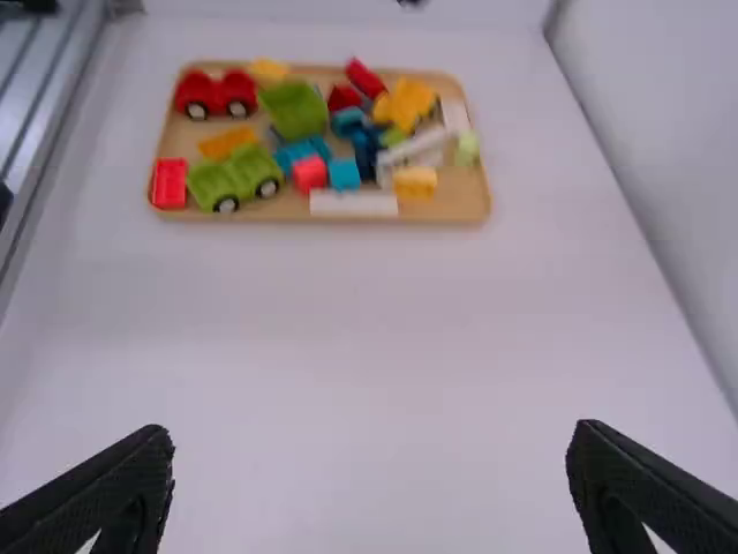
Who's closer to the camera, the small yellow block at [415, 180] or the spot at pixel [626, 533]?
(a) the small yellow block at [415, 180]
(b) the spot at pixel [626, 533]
(b) the spot at pixel [626, 533]
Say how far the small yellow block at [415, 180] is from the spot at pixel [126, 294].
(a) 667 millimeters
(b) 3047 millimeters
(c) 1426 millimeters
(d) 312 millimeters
(d) 312 millimeters
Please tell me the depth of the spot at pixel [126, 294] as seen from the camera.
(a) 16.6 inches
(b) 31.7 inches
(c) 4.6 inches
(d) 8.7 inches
(a) 16.6 inches
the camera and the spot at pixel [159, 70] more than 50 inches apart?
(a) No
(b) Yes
(a) No
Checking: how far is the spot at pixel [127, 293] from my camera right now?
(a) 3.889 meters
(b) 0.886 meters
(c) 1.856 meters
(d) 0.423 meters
(d) 0.423 meters
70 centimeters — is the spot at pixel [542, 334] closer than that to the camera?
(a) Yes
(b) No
(a) Yes
